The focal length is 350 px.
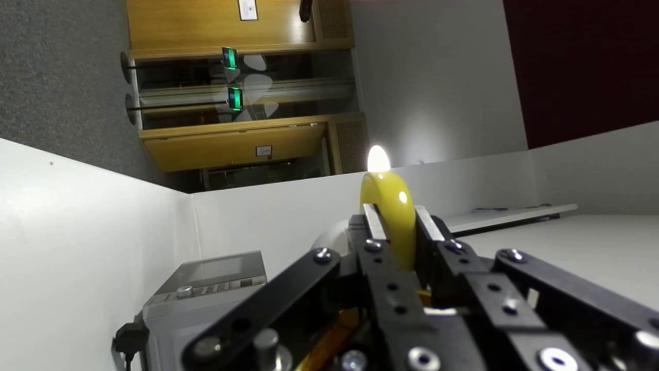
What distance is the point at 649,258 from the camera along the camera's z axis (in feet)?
2.41

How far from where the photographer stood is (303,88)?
4.46m

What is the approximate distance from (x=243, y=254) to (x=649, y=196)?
4.816ft

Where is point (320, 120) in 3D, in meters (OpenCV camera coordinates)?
(-0.047, -0.803, 4.374)

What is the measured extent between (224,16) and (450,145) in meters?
3.18

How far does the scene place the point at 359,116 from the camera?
4423 millimetres

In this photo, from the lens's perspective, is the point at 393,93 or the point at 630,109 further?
the point at 393,93

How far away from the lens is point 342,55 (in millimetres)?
4773

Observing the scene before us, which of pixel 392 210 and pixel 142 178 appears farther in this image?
pixel 142 178

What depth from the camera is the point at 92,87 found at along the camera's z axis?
284.6cm

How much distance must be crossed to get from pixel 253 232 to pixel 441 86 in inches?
78.29

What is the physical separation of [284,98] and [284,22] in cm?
95.4

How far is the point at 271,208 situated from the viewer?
157.2 centimetres

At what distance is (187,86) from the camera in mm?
4233

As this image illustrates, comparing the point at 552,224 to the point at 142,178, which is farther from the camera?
the point at 142,178

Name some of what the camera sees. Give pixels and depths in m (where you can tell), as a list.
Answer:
- cup [332, 238]
- yellow handle [392, 206]: 0.156 m

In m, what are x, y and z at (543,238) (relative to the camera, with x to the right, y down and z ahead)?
(0.667, 0.162, 1.070)

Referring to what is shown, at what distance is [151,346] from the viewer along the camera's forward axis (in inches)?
25.57
